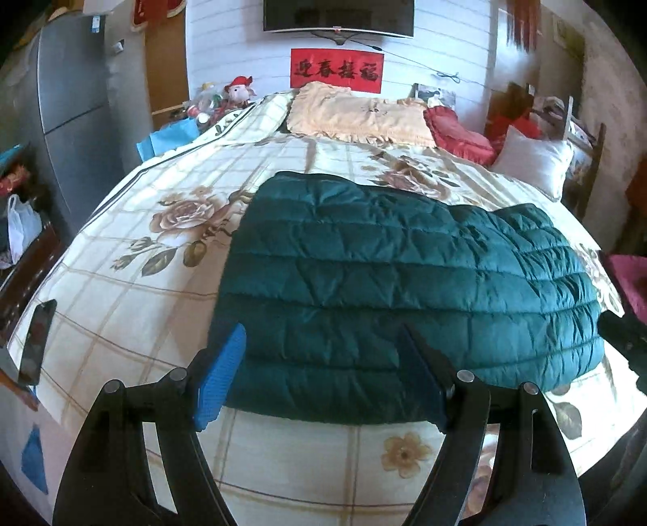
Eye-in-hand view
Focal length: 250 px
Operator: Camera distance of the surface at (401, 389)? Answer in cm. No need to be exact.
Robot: About 15 cm.
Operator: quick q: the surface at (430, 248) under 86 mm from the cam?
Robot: No.
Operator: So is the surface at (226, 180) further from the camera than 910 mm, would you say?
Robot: No.
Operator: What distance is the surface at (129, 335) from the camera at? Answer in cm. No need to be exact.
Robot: About 23 cm.
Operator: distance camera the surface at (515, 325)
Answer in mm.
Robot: About 156 mm.
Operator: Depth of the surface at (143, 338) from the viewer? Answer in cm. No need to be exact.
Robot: About 23 cm.
